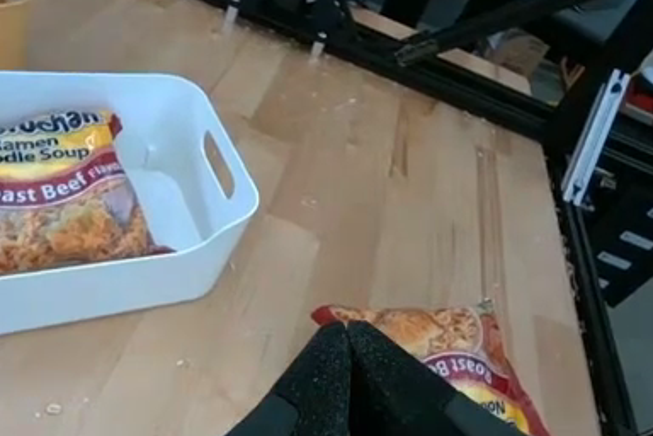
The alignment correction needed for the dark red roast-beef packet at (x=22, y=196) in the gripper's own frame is 0.16 meters left and 0.02 meters down.
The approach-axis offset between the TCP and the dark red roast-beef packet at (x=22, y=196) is 0.20 meters.
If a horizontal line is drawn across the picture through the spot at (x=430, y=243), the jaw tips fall below it.
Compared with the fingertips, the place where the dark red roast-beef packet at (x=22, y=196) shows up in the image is higher.
